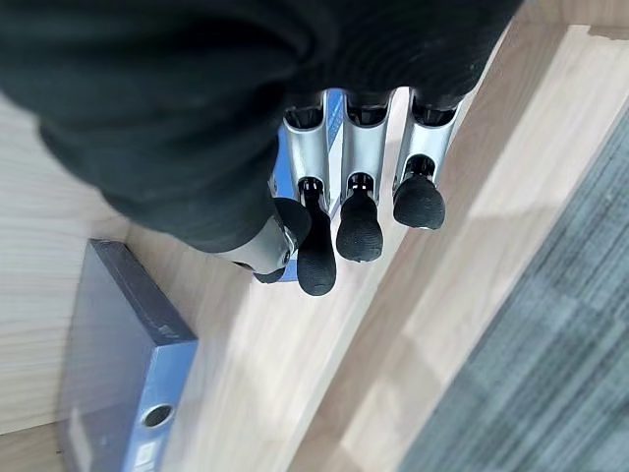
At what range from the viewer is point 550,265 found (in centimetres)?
48.4

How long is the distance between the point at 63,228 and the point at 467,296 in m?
0.577

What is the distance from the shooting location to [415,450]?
59.5cm

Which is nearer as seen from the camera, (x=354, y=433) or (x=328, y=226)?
(x=328, y=226)

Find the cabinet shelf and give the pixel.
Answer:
(294, 364)

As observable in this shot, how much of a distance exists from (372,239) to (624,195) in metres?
0.541

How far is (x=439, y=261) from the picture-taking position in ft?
1.742

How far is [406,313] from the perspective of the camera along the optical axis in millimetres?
562

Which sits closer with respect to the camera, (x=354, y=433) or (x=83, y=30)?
(x=83, y=30)

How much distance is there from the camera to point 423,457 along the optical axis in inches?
23.06

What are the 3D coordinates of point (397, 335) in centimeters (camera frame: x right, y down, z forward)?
(18.1, 15.8, 57.1)

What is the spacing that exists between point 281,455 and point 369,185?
0.219 metres

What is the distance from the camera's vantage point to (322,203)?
133 mm

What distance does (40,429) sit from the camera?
0.439 metres

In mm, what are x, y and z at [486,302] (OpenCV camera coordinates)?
(292, 81, 483)

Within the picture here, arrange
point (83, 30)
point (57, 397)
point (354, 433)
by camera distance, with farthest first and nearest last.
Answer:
point (354, 433) → point (57, 397) → point (83, 30)

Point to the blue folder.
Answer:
(118, 343)

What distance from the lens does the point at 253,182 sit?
0.218 feet

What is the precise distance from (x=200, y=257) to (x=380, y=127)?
9.48 inches
